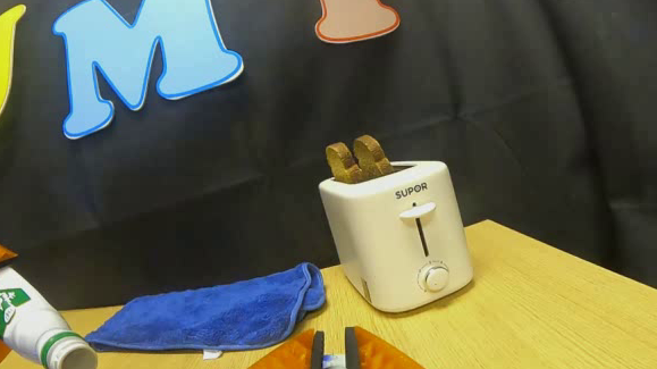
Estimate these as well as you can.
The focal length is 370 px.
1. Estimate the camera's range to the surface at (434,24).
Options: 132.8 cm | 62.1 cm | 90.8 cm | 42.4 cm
62.1 cm
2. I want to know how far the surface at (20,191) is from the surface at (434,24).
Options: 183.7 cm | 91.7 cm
91.7 cm
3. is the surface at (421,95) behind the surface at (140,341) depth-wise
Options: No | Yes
Yes
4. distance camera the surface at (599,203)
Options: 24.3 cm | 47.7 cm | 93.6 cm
47.7 cm
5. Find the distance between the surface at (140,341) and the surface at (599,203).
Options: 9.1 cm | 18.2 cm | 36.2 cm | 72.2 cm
72.2 cm
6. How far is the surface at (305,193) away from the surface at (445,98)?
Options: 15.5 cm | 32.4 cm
32.4 cm
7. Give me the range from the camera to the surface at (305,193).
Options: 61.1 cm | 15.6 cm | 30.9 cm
61.1 cm
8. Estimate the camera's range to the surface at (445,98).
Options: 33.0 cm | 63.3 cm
63.3 cm
